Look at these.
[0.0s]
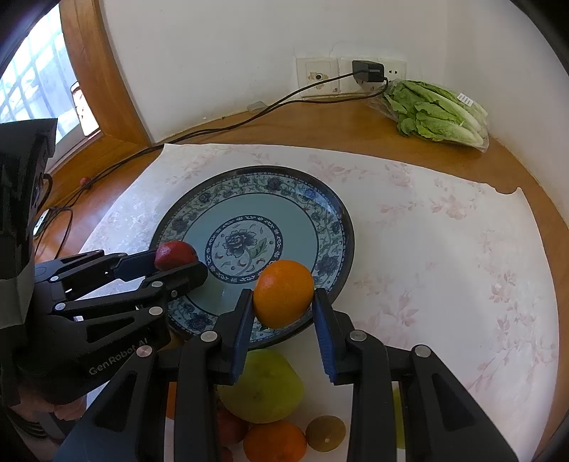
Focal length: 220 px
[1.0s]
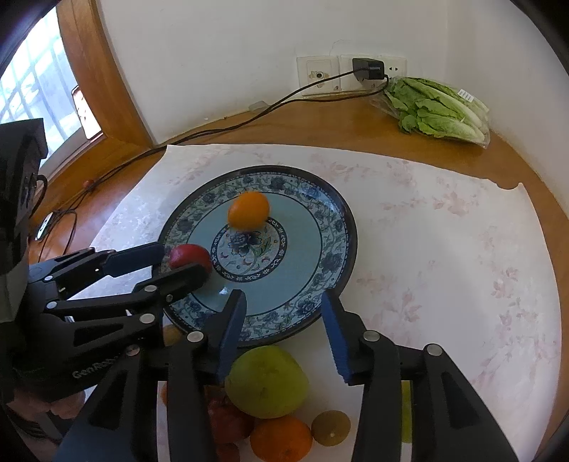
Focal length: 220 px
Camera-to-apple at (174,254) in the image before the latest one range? That's 146mm.
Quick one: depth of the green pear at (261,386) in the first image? Maybe 88mm.
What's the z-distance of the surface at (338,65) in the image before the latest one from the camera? Somewhere near 333mm.
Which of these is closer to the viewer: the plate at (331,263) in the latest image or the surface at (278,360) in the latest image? The surface at (278,360) in the latest image is closer.
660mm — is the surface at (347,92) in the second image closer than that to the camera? yes
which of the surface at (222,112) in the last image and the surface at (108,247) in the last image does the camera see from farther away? The surface at (222,112) in the last image is further away.
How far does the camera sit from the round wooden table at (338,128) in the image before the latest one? 301mm or so.
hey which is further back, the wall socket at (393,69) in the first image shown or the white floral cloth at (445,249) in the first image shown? Probably the wall socket.
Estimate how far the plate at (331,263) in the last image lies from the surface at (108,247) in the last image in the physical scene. It comes to 270mm.
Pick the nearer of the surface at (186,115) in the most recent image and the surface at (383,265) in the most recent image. Pretty sure it's the surface at (383,265) in the most recent image.
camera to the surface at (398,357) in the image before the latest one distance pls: The surface at (398,357) in the image before the latest one sits about 66mm away.
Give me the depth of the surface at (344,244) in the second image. Around 160mm.
